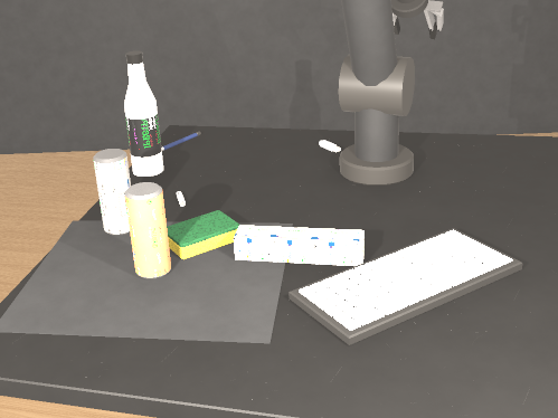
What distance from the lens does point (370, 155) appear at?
4.544 feet

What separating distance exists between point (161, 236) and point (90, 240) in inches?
7.63

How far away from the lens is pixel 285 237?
1.142 meters

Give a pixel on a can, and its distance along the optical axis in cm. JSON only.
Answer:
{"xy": [113, 189], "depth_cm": 120.9}

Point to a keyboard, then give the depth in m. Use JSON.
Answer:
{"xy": [402, 284], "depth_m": 1.059}

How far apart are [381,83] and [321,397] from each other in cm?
61.1

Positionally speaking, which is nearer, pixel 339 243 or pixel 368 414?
pixel 368 414

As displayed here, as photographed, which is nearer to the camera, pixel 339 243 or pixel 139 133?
pixel 339 243

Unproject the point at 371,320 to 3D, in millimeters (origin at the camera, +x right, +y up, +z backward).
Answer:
(115, -139, -988)

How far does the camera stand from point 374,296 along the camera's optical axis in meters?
1.035

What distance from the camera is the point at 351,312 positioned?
100.4 cm

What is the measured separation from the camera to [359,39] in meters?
1.249

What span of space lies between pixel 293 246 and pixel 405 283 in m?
0.172

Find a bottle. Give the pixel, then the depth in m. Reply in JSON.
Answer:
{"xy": [142, 121], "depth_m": 1.413}

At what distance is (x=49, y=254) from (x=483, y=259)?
2.125 ft

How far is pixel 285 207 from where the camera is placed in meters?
1.321

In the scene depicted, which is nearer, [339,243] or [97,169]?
[339,243]

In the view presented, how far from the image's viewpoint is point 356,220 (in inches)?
49.88

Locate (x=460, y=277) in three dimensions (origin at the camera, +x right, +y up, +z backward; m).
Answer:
(0.242, -0.092, -1.070)

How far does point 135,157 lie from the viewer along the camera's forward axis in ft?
4.753
